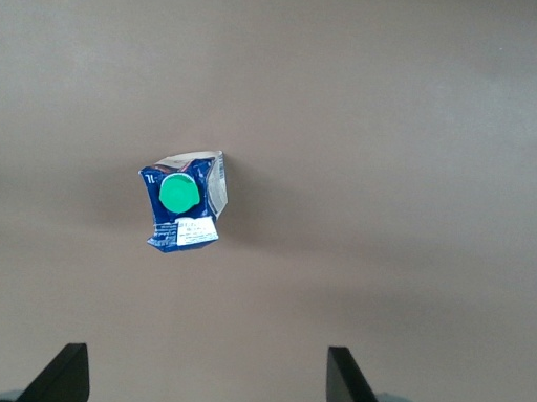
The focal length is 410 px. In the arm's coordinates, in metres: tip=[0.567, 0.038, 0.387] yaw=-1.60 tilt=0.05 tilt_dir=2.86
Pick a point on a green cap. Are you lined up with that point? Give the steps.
Green cap: pixel (178, 196)
Spot straight below the gripper: (231, 206)
Offset right in the image ≈ -0.040 m
Offset up in the image ≈ 0.041 m
Image right, in the arm's axes = (cos(yaw), sin(yaw)) = (cos(-1.60), sin(-1.60)) = (-0.029, -1.000)
Image up, in the arm's axes = (-sin(yaw), cos(yaw)) = (1.000, -0.029)
Move = offset right · image right + offset up · image up = -0.040 · (-0.029, -1.000) + 0.041 · (1.000, -0.029) = (0.042, 0.039) m
Goal = tip + move = (0.567, 0.038) + (0.042, 0.039) = (0.609, 0.077) m
Length of the move = √(0.042² + 0.039²) = 0.057 m
Lined up (within 0.02 m)? 0.057 ≥ 0.02, so no
